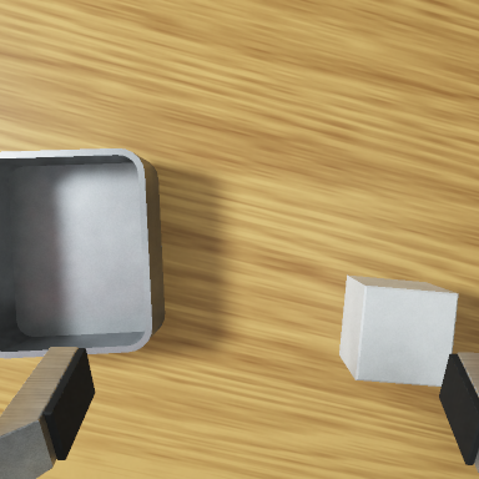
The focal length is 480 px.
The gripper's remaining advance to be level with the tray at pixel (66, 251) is 124 millimetres.
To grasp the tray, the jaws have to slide left.
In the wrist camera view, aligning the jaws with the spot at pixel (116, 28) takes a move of 86 millimetres to the left and 82 millimetres up.
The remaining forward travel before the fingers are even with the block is 76 millimetres.
